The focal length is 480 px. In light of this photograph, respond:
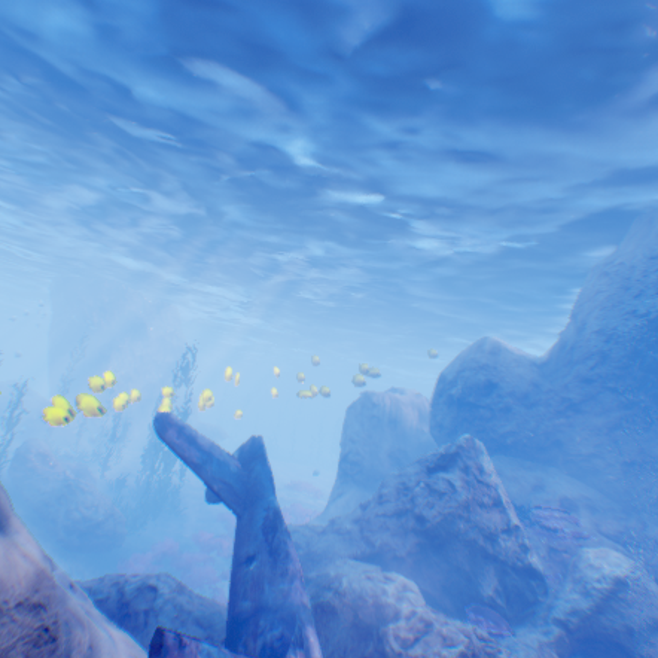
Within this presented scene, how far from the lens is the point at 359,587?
8.26 m

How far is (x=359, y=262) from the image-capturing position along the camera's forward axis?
78.5ft

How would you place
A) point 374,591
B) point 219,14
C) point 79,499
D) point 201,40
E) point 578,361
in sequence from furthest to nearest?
point 79,499 > point 578,361 > point 201,40 > point 219,14 > point 374,591

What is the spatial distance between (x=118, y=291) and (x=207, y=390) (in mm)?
27023

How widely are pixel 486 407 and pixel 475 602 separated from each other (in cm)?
679

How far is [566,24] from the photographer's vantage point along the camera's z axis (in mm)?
8743

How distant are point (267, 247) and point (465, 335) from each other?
19031mm

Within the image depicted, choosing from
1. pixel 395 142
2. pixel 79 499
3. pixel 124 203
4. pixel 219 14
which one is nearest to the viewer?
pixel 219 14

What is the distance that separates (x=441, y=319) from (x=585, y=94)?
22871 millimetres

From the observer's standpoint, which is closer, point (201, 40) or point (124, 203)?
point (201, 40)

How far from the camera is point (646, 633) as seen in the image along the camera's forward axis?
9794 millimetres

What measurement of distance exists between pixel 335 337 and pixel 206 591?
29.7 meters

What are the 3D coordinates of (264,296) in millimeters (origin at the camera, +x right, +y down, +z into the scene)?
(-4853, -2487, 34636)

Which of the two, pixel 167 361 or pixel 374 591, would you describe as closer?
pixel 374 591

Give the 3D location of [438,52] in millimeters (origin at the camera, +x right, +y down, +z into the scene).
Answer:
(2306, -5896, 9770)

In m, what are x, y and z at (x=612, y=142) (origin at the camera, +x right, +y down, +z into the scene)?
(7.04, -4.72, 12.01)

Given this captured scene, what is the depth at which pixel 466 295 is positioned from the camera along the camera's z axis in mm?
26632

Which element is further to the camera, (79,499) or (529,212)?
(79,499)

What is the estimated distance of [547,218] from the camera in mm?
16452

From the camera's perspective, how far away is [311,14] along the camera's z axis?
9.13 meters

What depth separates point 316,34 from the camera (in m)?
9.66

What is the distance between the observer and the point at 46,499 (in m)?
19.0

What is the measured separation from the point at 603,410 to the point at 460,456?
540 cm
